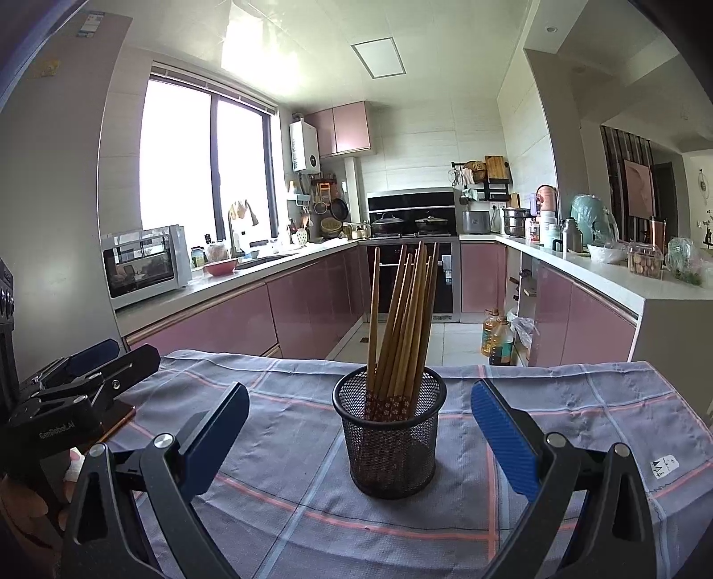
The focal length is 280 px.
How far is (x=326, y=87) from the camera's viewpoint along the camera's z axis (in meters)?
1.842

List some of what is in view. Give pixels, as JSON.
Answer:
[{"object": "black mesh holder", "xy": [391, 431]}]

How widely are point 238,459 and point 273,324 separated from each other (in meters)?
1.042

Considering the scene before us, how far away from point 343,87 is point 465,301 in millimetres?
2249

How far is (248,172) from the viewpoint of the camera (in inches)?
77.22

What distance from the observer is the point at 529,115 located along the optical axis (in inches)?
52.10

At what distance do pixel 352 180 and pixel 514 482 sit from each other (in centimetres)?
300.3

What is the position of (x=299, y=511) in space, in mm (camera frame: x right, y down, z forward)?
(-50, 175, 184)

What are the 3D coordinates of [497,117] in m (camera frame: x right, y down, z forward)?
(1.466, -2.001, 2.068)

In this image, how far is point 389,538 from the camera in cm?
15.3

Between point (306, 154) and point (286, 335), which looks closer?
point (286, 335)

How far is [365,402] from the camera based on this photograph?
225mm

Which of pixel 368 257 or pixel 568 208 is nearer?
pixel 568 208

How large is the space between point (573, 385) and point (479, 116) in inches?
117.24

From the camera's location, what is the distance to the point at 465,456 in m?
0.222

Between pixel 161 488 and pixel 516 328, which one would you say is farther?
pixel 516 328

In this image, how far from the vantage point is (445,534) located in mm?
147

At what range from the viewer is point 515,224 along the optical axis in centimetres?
171.8
